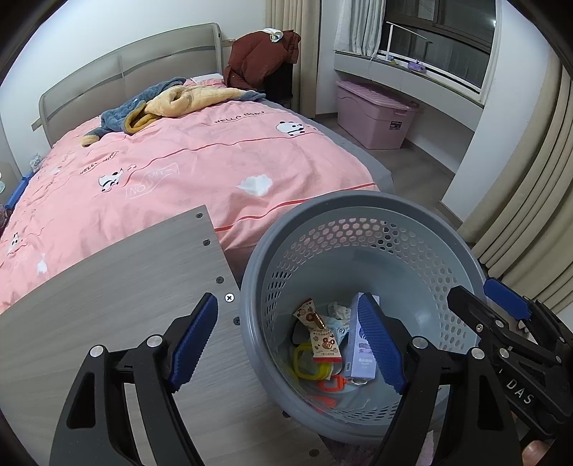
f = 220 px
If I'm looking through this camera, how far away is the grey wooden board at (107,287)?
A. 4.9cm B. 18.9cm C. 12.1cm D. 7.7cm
B
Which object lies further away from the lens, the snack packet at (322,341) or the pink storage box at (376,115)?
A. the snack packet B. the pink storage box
B
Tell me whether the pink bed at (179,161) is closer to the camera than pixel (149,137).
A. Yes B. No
A
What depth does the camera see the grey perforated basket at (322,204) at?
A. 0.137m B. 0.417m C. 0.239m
C
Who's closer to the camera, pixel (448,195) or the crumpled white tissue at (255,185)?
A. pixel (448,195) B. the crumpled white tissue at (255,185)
B
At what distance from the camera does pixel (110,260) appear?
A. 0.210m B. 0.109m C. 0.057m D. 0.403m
A
